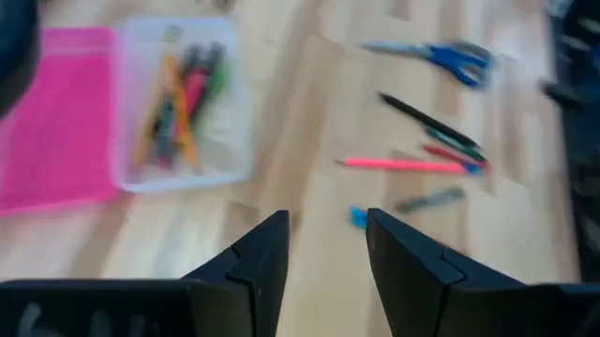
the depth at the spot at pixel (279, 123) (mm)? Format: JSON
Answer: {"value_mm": 372}
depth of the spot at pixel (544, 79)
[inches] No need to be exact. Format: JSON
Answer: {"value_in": 18}
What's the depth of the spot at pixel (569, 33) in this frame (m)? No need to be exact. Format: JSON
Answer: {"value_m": 0.50}
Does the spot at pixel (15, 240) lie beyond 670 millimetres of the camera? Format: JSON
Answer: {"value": false}
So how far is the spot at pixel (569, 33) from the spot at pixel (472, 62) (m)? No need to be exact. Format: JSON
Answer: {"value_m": 0.22}
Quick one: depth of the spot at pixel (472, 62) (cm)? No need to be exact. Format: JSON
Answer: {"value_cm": 44}
